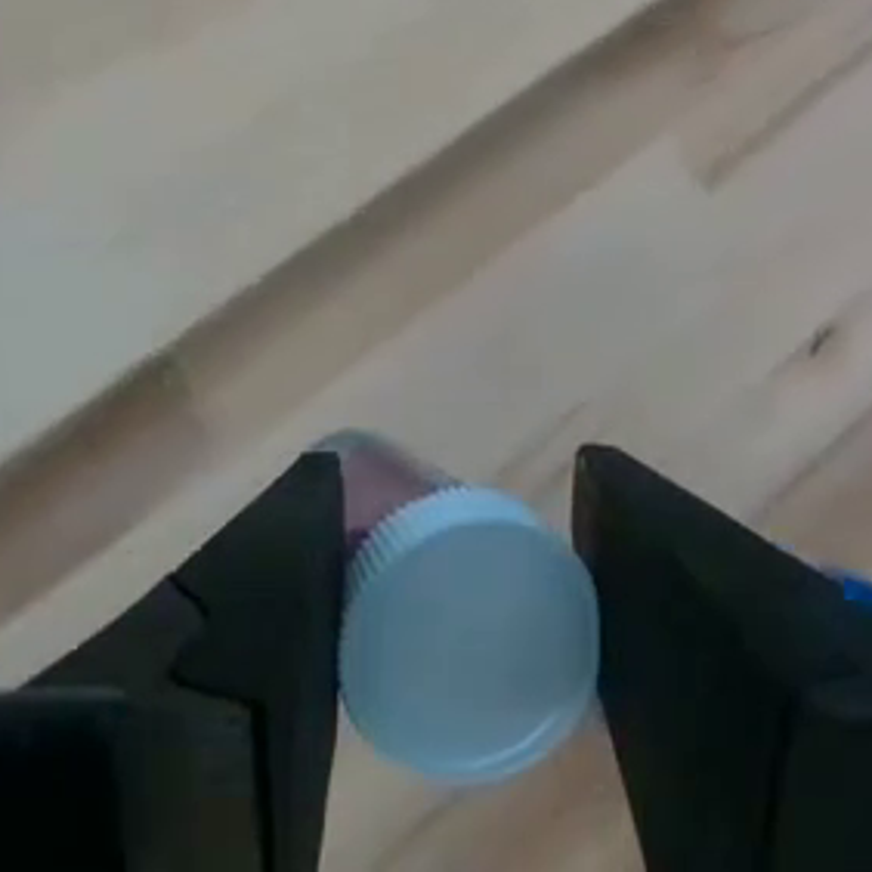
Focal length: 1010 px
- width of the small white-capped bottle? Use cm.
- 2.3 cm
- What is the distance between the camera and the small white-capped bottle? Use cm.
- 9.3 cm
